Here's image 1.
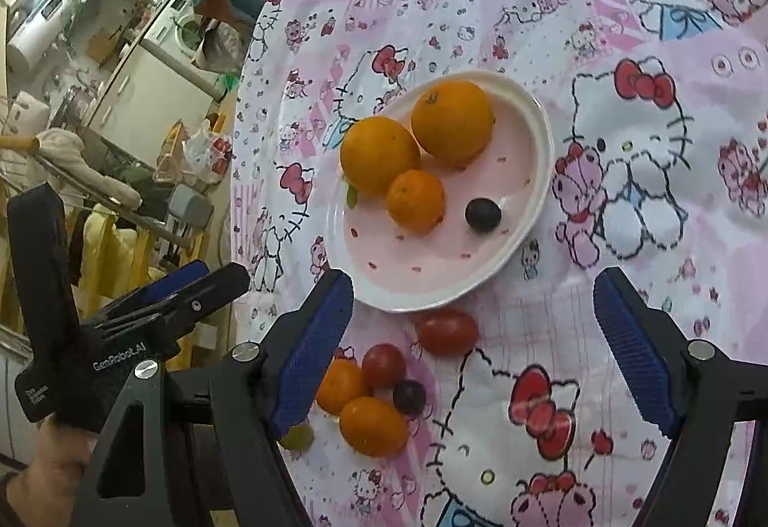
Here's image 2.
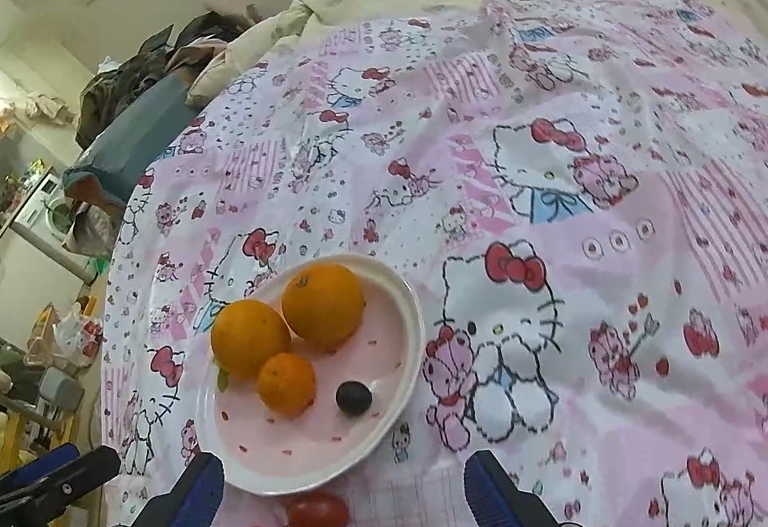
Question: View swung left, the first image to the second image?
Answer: no

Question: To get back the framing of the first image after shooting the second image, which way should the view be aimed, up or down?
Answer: down

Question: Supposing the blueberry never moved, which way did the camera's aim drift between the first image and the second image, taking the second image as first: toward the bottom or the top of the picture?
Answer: the bottom

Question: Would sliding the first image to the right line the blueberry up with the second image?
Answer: no

